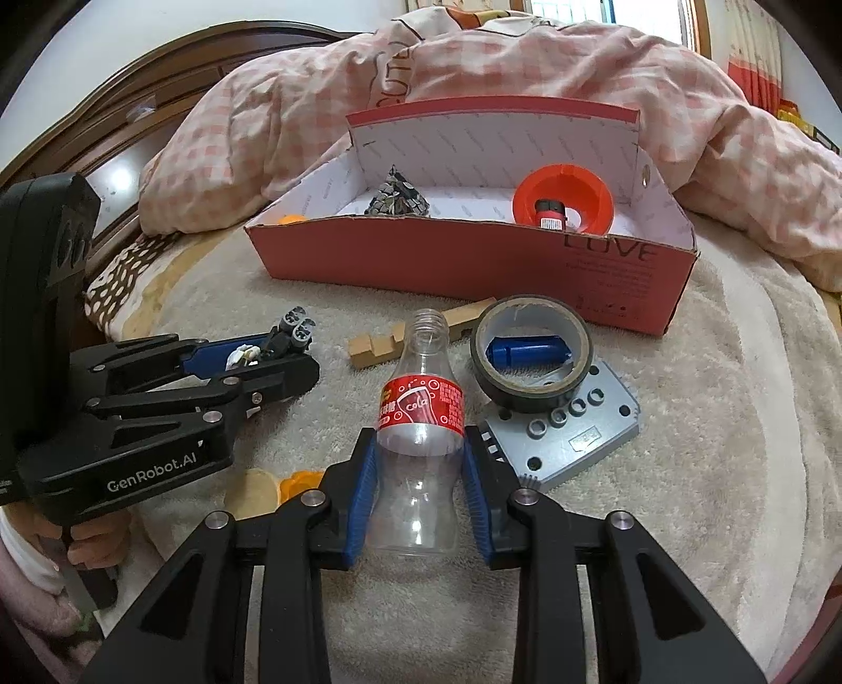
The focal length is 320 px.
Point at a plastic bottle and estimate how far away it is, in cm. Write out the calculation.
Pixel: (422, 407)
Opposite edges: (378, 428), (464, 436)
Span in pixels = √((464 − 378)² + (436 − 428)²) = 86 px
Actual span ≈ 2.8 cm
Depth = focal length × actual span ÷ span in pixels = 320 × 2.8 ÷ 86 = 10.4 cm
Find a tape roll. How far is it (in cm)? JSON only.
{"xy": [515, 312], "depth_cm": 13.0}
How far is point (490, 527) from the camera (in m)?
0.07
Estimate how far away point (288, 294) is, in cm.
21.2
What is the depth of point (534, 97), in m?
0.19
